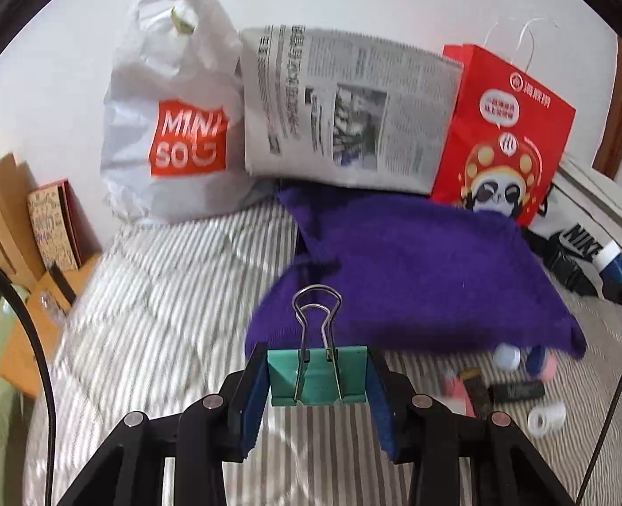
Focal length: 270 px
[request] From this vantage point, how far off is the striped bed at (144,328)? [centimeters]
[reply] 20.7 centimeters
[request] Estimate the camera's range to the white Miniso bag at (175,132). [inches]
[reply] 9.2 inches
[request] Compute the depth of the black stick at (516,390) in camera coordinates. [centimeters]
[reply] 16.9 centimeters
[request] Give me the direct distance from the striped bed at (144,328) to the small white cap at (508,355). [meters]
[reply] 0.336 meters
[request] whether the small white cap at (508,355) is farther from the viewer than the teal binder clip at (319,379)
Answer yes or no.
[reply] Yes
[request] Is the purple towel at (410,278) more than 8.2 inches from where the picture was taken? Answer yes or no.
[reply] Yes
